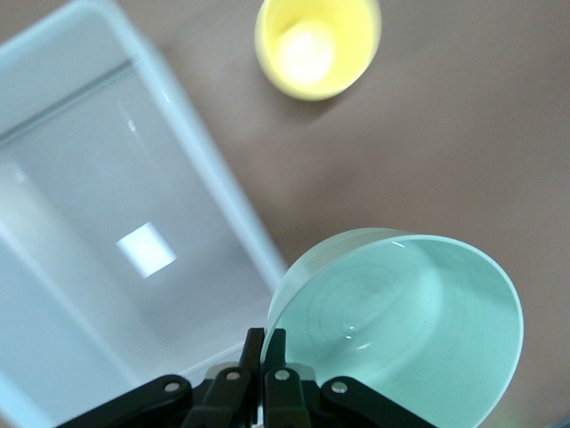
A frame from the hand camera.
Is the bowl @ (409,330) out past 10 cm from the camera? yes
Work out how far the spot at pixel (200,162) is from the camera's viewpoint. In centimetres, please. about 32.0 cm
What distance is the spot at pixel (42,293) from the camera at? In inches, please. about 13.9 in
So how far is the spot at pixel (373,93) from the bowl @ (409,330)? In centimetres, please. about 20.9 cm
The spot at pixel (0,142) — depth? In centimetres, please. about 30.2 cm
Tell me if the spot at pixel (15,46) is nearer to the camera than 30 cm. yes
